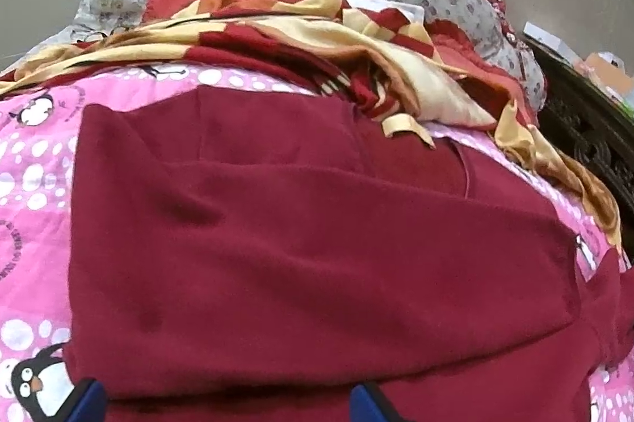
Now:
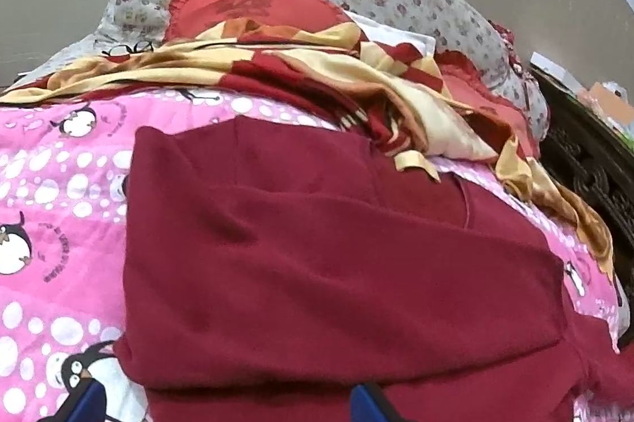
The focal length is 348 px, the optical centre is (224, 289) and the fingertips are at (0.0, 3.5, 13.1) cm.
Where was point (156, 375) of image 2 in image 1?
[106, 382]
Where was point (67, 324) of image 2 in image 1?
[17, 328]
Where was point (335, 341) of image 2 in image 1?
[319, 334]
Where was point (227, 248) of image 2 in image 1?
[187, 233]
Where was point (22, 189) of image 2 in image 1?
out of view
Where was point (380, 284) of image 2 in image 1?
[371, 266]
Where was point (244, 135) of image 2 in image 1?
[208, 106]
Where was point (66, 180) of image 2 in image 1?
[21, 172]
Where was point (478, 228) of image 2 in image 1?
[480, 198]
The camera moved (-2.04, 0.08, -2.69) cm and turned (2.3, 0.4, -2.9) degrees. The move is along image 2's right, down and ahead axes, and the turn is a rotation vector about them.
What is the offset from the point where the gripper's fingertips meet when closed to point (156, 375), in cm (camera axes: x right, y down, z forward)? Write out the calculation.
Match in image 1: (106, 382)
Lens distortion: too large to triangulate
Estimated depth ≈ 15.9 cm
Right of the camera ≈ -3.2 cm
Down from the camera ≈ 4.1 cm
From the fingertips = (right, down, depth) − fingertips = (-3.2, 4.1, 15.9) − (0.0, 3.5, 13.1) = (-3.2, 0.6, 2.8) cm
Between the fingers? no
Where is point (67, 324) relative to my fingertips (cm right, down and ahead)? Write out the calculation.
Match in image 1: (17, 328)
Lens distortion: too large to triangulate
Estimated depth ≈ 18.0 cm
Right of the camera ≈ -8.8 cm
Down from the camera ≈ 2.0 cm
From the fingertips = (right, down, depth) − fingertips = (-8.8, 2.0, 18.0) − (0.0, 3.5, 13.1) = (-8.8, -1.5, 4.9) cm
Between the fingers? no
